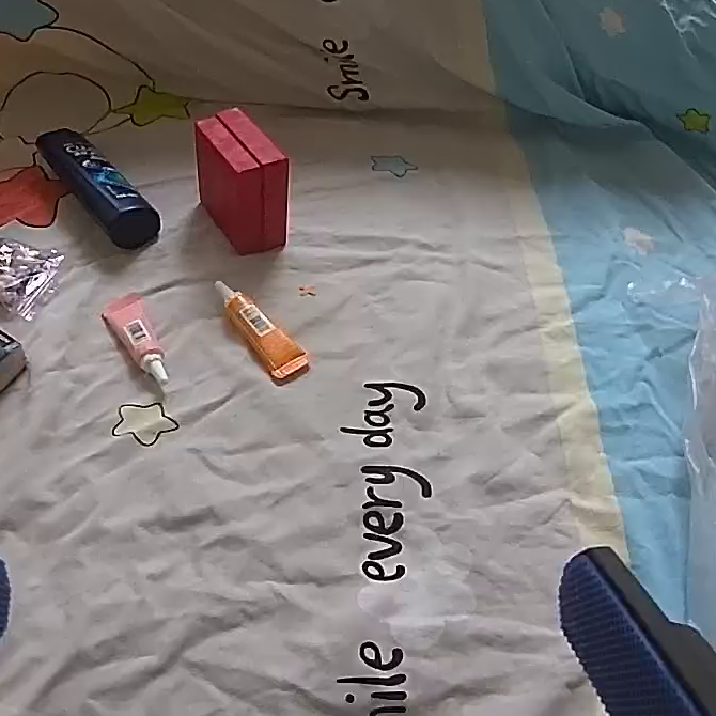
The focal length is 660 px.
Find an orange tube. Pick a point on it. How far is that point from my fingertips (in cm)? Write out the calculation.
Where the fingertips would meet: at (288, 549), depth ≈ 12.9 cm
Orange tube: at (263, 333), depth ≈ 37.0 cm
Ahead = object depth - fingertip depth = 37.0 - 12.9 = 24.1 cm
Right of the fingertips ≈ -1.2 cm
Down from the fingertips ≈ -5.5 cm
Straight-line distance = √(ahead² + right² + down²) = √(24.1² + (-1.2)² + (-5.5)²) = 24.7 cm
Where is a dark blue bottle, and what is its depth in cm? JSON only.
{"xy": [100, 189], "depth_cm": 41.6}
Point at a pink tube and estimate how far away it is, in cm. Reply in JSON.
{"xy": [135, 339], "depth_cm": 36.7}
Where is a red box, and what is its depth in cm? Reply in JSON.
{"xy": [242, 182], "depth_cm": 37.6}
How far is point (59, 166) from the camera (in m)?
0.448
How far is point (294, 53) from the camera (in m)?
0.481
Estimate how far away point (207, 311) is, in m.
0.393
